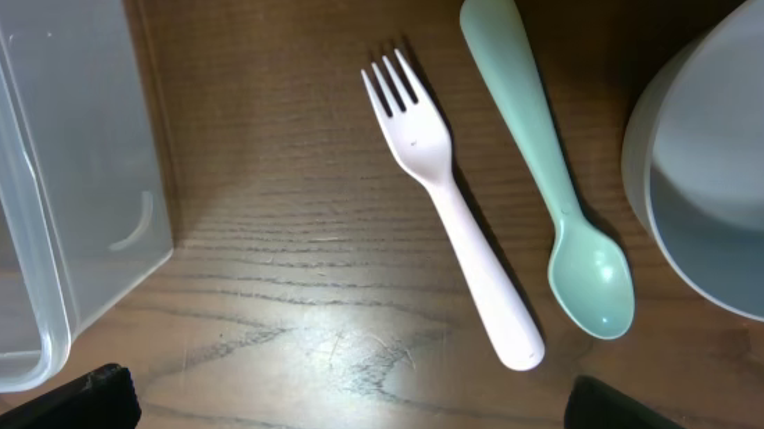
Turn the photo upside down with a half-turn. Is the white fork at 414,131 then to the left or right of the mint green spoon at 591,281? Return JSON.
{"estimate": "right"}
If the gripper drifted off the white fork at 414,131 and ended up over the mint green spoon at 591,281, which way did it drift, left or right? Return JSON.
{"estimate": "right"}
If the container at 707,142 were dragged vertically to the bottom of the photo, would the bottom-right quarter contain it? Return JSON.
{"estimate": "yes"}
